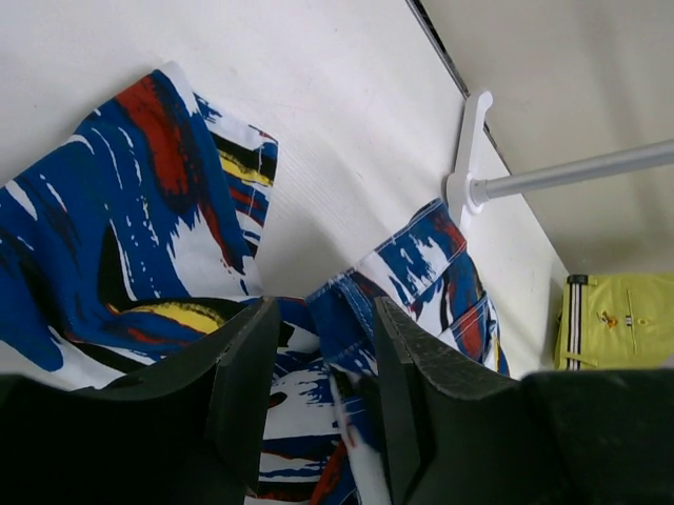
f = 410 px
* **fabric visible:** 1
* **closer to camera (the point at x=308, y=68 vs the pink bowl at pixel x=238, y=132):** not found
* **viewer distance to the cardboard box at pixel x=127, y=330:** can't see any cardboard box
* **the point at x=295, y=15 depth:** 0.362 metres
